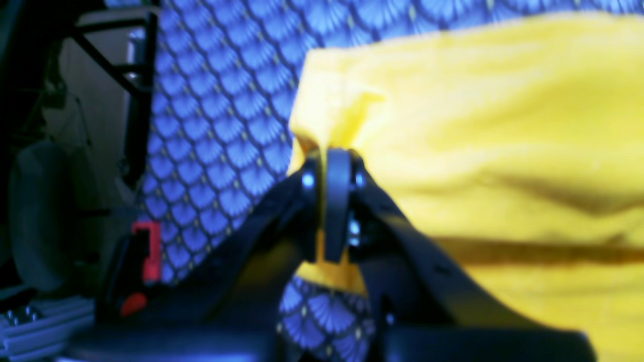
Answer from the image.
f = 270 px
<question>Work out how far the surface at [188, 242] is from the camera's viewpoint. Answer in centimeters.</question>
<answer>24.3 cm from the camera.</answer>
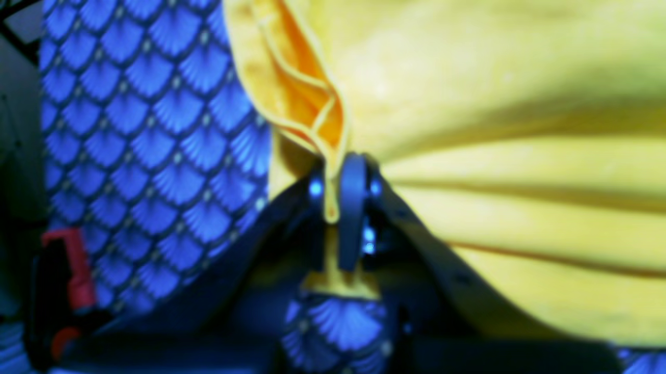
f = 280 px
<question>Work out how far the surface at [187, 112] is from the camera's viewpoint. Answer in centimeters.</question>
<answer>14.4 cm from the camera.</answer>
